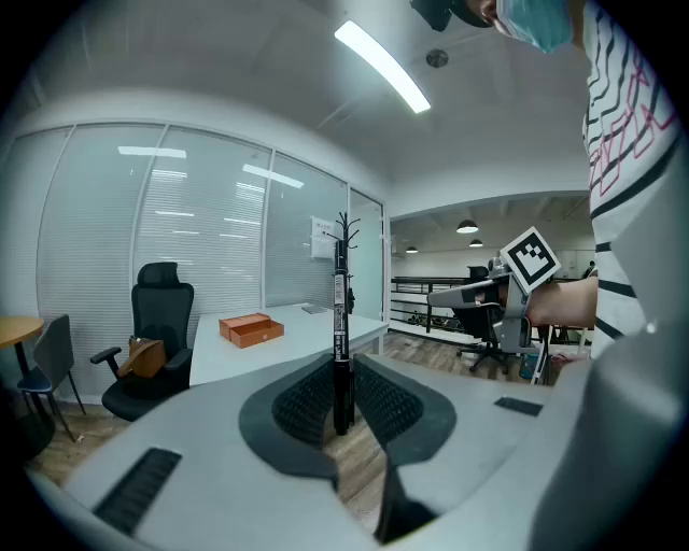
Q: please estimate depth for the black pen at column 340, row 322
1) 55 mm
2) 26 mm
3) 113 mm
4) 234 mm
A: 3) 113 mm
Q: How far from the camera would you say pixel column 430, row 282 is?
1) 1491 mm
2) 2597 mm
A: 2) 2597 mm
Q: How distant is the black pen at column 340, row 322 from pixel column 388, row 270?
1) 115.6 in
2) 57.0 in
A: 1) 115.6 in
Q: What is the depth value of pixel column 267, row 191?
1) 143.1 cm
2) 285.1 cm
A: 1) 143.1 cm
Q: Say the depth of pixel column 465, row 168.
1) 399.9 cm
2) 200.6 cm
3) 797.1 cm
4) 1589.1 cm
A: 2) 200.6 cm
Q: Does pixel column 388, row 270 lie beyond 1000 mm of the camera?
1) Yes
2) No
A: 1) Yes
